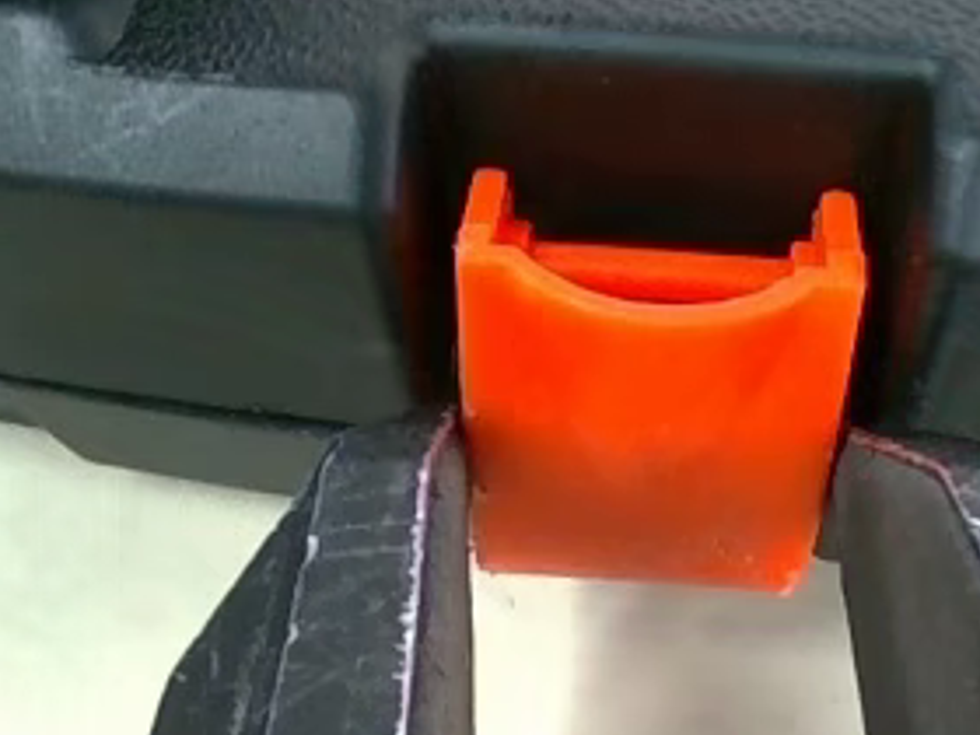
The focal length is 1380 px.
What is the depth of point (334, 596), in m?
0.074
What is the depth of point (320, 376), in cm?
11.2
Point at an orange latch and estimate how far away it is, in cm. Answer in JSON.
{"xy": [652, 390], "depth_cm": 9.7}
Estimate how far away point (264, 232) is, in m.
0.097
